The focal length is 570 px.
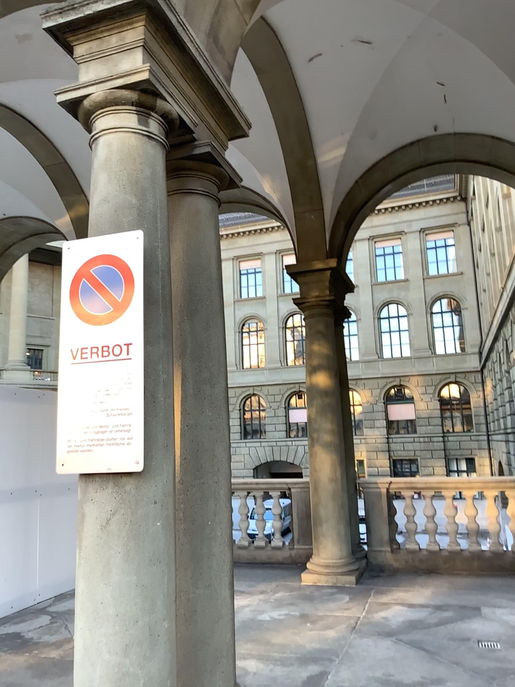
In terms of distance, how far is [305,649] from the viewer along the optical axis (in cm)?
408

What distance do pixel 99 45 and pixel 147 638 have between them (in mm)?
2622

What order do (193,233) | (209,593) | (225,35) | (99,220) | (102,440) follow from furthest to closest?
(225,35), (193,233), (209,593), (99,220), (102,440)

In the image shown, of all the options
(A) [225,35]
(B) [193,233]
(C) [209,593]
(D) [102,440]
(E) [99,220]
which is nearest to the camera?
(D) [102,440]

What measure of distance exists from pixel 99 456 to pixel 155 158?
136 centimetres

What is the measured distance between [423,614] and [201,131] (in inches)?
157

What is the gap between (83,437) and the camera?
7.62 ft

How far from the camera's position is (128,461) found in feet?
7.55

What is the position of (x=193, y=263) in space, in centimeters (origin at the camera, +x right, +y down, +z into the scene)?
(-35, -40, 316)

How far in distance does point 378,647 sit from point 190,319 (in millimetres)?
2762

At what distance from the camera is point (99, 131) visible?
2678 millimetres

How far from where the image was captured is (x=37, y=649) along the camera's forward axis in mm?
4168

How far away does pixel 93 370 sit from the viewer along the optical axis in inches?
93.0

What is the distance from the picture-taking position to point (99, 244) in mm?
2510

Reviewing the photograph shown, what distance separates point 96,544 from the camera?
2281 mm

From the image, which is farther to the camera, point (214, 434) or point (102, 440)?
point (214, 434)

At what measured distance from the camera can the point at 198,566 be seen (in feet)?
9.55

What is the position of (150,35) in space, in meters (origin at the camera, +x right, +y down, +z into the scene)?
(-0.50, -1.41, 2.68)

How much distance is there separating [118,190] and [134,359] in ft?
2.61

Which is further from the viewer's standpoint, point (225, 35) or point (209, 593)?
point (225, 35)

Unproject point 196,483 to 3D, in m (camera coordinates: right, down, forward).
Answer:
(-0.31, 0.76, 2.95)

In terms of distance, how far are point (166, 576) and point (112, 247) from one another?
1.42 meters
